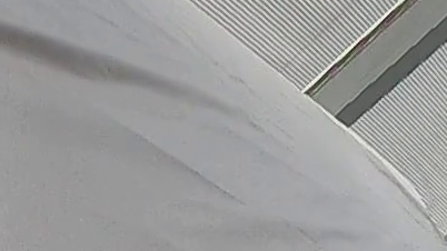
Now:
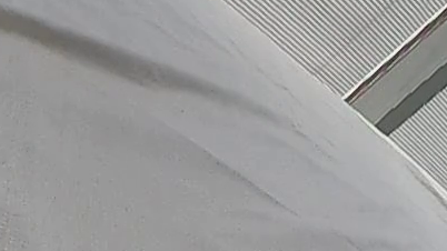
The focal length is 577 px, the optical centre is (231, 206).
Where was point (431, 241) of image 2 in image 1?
[391, 230]
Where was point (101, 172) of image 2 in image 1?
[40, 165]
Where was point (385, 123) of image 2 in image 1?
[345, 114]
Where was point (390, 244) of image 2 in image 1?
[346, 234]
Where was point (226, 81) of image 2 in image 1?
[177, 74]
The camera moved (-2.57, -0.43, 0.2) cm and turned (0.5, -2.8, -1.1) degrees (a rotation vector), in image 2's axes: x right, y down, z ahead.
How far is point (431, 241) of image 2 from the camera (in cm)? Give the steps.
Match in image 1: (391, 230)
Lens distortion: too large to triangulate
Depth by eye ~ 113.6 cm
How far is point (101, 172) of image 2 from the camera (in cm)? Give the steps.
Match in image 1: (40, 165)
Lens distortion: too large to triangulate
Depth by eye ~ 43.9 cm
